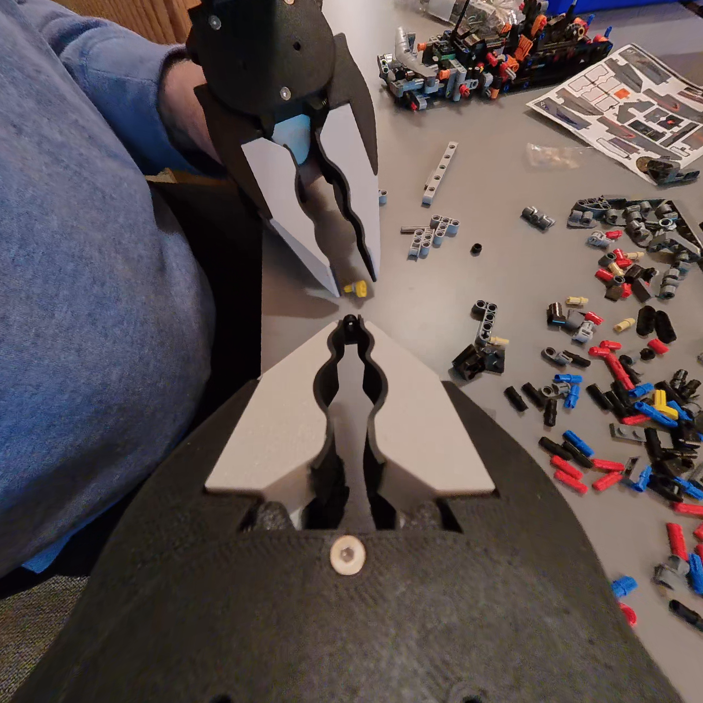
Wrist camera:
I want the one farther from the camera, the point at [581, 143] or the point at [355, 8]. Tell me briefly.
Farther: the point at [355, 8]
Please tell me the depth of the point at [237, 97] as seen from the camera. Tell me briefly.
16 centimetres or so.
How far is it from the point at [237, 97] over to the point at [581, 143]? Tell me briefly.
32 centimetres or so.
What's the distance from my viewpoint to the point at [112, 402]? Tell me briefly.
It's about 16 centimetres away.
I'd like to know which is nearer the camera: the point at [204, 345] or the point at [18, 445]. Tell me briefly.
The point at [18, 445], by the look of it.
